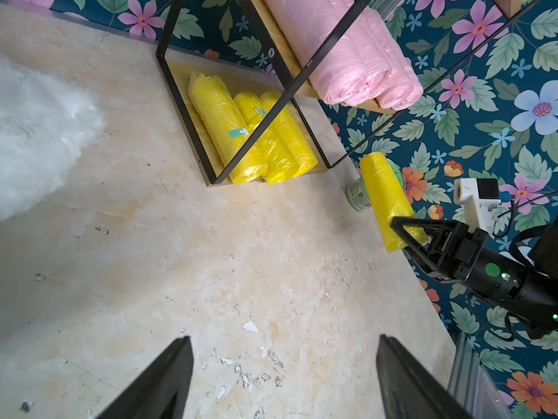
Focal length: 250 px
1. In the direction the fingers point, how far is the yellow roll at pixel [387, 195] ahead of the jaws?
10.8 in
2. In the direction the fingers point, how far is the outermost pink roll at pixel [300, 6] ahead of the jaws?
8.3 in
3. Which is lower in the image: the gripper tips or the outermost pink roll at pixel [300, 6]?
the gripper tips
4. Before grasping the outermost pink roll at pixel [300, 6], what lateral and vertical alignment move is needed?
right 0.4 in, up 5.4 in
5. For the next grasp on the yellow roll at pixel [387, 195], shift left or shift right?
right
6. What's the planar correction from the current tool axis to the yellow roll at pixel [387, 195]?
right 5.7 in, down 2.4 in
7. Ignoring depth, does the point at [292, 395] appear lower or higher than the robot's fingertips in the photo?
lower
